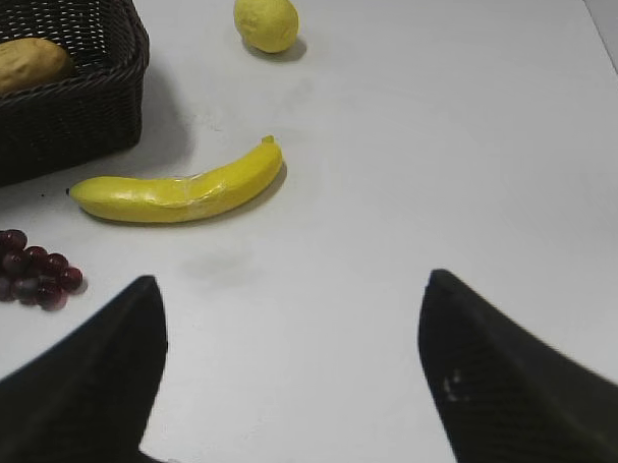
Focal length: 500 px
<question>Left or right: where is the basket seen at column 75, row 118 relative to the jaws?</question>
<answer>left</answer>
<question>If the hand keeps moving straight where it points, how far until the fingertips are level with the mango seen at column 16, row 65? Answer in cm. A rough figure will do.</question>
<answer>38</answer>
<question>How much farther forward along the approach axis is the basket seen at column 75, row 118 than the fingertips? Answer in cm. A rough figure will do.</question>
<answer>33</answer>
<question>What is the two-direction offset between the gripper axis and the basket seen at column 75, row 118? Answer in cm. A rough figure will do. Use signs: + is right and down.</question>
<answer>[-18, 3]</answer>
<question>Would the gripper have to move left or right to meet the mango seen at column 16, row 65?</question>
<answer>left</answer>
